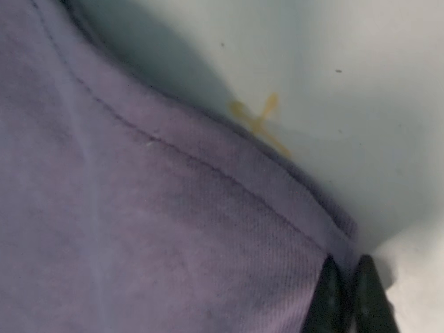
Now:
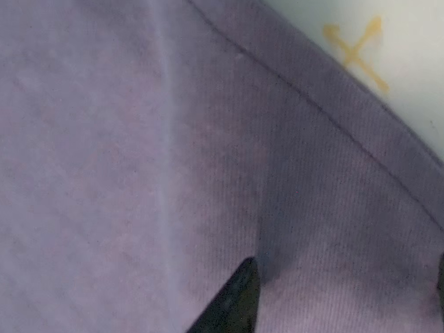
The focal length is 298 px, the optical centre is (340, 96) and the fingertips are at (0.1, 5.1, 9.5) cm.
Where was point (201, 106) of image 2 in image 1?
[121, 190]
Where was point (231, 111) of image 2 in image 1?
[147, 194]
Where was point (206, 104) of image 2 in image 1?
[124, 188]
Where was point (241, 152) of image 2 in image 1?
[163, 229]
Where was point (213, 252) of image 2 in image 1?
[151, 316]
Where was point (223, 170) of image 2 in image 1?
[150, 245]
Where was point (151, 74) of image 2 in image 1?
[73, 157]
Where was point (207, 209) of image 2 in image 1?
[140, 278]
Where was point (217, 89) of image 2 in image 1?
[133, 175]
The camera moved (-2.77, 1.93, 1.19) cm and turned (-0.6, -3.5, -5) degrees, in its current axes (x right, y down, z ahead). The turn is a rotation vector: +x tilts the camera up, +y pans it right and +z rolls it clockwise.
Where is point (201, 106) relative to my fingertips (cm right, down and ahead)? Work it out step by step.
In image 1: (121, 190)
Lens distortion: small
Without the rotation = (121, 190) rotated by (0.6, 3.5, 5) degrees = (142, 165)
Disparity in x = 142 - 201 = -59 px
Pixels from centre = 142 - 340 = -198 px
Depth = (focal length * move right - pixels from centre * move ahead) / disparity = (298 * (-2.77) - (-198) * 1.19) / (-59) = (-825.46 - (-235.62)) / (-59) = -589.84 / (-59) = 10.0 cm
Right of the camera = (x - centre x) * depth / focal length = (201 - 340) * 10.0 / 298 = -4.7 cm
Down from the camera = (y - centre y) * depth / focal length = (106 - 96) * 10.0 / 298 = 0.3 cm
Offset = (right, down, depth) - fingertips = (-4.7, 0.3, 10.0) - (0.1, 5.1, 9.5) = (-4.8, -4.8, 0.5) cm
Between the fingers? no
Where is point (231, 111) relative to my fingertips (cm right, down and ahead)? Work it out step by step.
In image 1: (147, 194)
Lens distortion: small
Without the rotation = (147, 194) rotated by (0.6, 3.5, 5) degrees = (165, 171)
Disparity in x = 165 - 231 = -66 px
Pixels from centre = 165 - 340 = -175 px
Depth = (focal length * move right - pixels from centre * move ahead) / disparity = (298 * (-2.77) - (-175) * 1.19) / (-66) = (-825.46 - (-208.25)) / (-66) = -617.21 / (-66) = 9.4 cm
Right of the camera = (x - centre x) * depth / focal length = (231 - 340) * 9.4 / 298 = -3.4 cm
Down from the camera = (y - centre y) * depth / focal length = (111 - 96) * 9.4 / 298 = 0.5 cm
Offset = (right, down, depth) - fingertips = (-3.4, 0.5, 9.4) - (0.1, 5.1, 9.5) = (-3.5, -4.6, -0.1) cm
Between the fingers? no
